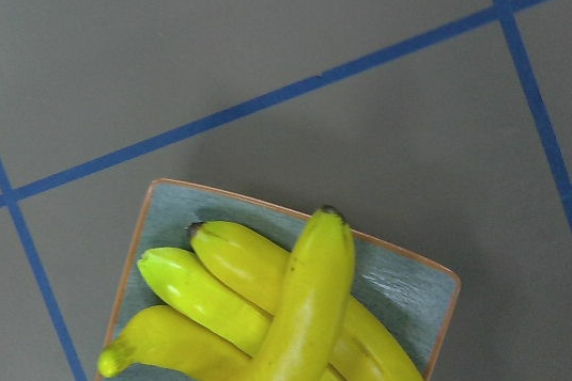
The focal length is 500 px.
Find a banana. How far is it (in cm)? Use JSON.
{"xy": [159, 337], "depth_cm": 31.5}
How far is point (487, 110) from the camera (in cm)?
33.3
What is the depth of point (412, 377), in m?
0.283
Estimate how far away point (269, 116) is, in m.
0.357
